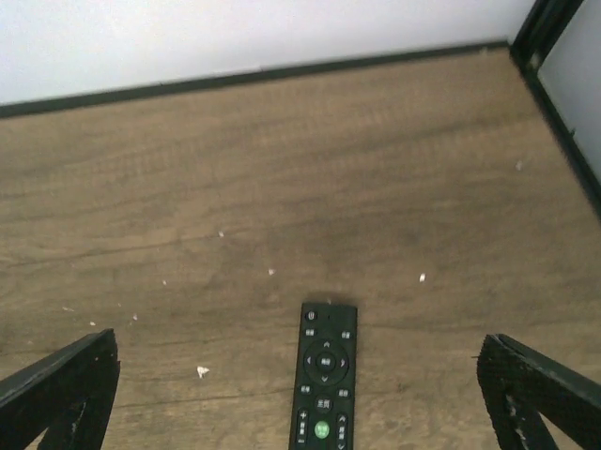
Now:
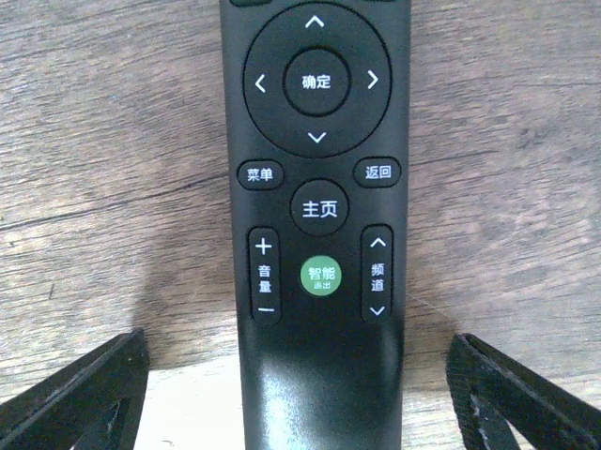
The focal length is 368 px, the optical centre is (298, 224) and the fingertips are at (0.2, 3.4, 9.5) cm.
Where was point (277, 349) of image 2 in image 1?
out of view
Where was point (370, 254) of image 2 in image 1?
[339, 423]
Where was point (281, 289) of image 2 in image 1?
[307, 433]
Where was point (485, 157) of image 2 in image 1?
[385, 394]
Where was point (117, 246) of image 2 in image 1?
[245, 412]
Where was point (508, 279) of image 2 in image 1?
[398, 448]
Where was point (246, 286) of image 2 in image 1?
[295, 430]
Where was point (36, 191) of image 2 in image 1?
[220, 385]
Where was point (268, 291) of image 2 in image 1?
[302, 433]
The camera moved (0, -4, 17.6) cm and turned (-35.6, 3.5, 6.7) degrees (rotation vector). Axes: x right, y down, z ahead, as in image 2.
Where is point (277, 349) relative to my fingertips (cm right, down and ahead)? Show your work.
Same point in image 1: out of view, so can't triangulate
Depth ~ 8.1 cm
Right of the camera = (x - centre x) * depth / focal length = (277 - 298) * 8.1 / 368 = -0.5 cm
Down from the camera = (y - centre y) * depth / focal length = (349 - 224) * 8.1 / 368 = 2.8 cm
From the fingertips = (right, down, depth) - fingertips = (-0.5, 2.8, 8.1) - (0.2, 3.4, 9.5) = (-0.7, -0.6, -1.4) cm
Between the fingers? maybe
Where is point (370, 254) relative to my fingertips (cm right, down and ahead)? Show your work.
Same point in image 1: (339, 423)
Lens distortion: small
Corrected for the turn = (339, 423) rotated by (35.6, -3.5, -6.7) degrees = (320, 174)
Parallax in y = 174 - 254 = -80 px
Pixels from centre = 174 - 224 = -50 px
Depth = (focal length * move down - pixels from centre * move ahead) / parallax = (368 * (-4) - (-50) * 17.6) / (-80) = (-1472 - (-880)) / (-80) = -592 / (-80) = 7.4 cm
Right of the camera = (x - centre x) * depth / focal length = (370 - 298) * 7.4 / 368 = 1.4 cm
Down from the camera = (y - centre y) * depth / focal length = (254 - 224) * 7.4 / 368 = 0.6 cm
From the fingertips = (right, down, depth) - fingertips = (1.4, 0.6, 7.4) - (0.2, 3.4, 9.5) = (1.2, -2.8, -2.1) cm
Between the fingers? no
